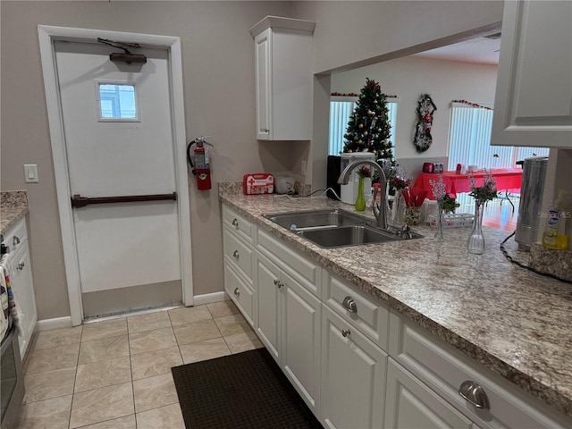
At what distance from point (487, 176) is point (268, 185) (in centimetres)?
190

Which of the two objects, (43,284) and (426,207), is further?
(43,284)

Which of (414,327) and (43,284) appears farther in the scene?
(43,284)

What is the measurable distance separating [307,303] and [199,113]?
1885 mm

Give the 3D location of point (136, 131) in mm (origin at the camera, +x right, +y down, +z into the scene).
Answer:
(-1124, -621, 3004)

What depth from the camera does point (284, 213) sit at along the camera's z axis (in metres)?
2.52

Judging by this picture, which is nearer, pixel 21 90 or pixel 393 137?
pixel 21 90

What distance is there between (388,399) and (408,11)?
176 centimetres

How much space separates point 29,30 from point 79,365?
7.13ft

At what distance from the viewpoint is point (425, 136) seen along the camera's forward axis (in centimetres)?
647

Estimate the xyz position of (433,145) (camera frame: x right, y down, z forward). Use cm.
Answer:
(248, -116, 670)

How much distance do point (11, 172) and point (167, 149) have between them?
41.1 inches

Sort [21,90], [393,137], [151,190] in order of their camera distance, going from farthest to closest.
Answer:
[393,137]
[151,190]
[21,90]

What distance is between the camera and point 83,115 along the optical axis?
2848 millimetres

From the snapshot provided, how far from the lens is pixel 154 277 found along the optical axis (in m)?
3.29

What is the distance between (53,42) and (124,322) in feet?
6.78

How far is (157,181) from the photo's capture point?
10.3 ft

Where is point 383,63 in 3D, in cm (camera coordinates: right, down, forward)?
(145, -223, 592)

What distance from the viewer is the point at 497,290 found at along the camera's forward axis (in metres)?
1.28

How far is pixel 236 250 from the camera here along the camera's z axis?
297 cm

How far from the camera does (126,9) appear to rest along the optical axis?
9.16ft

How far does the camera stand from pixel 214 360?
2590mm

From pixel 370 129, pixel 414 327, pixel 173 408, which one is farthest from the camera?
pixel 370 129
